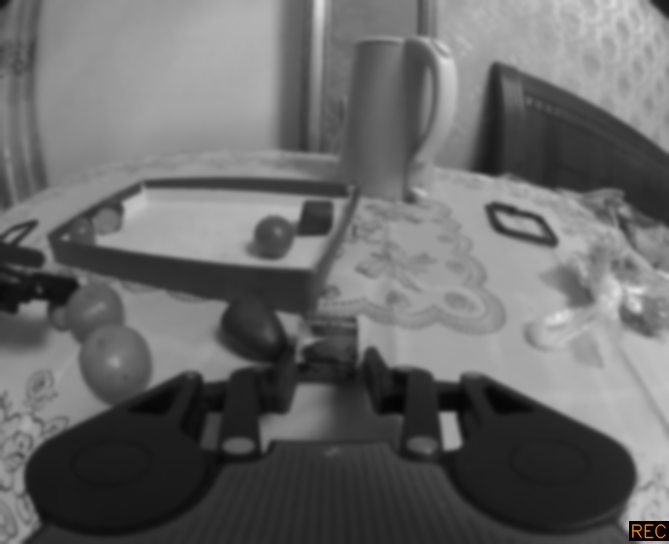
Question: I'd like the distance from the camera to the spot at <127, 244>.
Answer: 11in

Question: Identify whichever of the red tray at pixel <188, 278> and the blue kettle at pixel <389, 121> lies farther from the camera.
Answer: the blue kettle

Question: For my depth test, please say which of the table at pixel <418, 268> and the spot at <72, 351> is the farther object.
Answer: the table at pixel <418, 268>

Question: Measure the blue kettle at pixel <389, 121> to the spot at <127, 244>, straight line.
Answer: 14in

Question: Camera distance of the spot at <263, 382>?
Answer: 4in

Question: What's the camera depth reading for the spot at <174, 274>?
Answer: 8in

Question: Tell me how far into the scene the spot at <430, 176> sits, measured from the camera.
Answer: 16in

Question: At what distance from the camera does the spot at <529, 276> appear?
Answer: 10in

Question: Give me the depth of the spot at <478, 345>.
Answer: 7in

